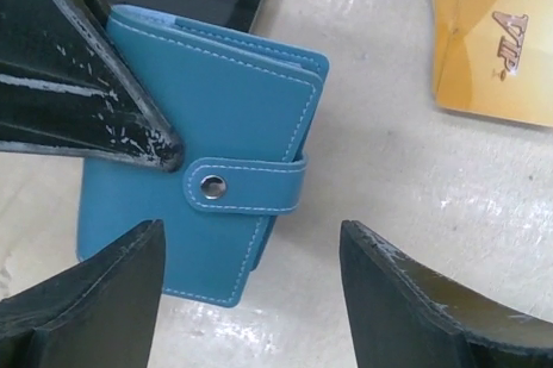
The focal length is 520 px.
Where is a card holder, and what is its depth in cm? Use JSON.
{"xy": [234, 85], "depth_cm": 17.9}
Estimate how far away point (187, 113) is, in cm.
18.3
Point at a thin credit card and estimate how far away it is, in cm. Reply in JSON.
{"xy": [504, 74], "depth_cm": 24.0}
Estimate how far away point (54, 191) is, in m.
0.330
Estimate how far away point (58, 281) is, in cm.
9.5
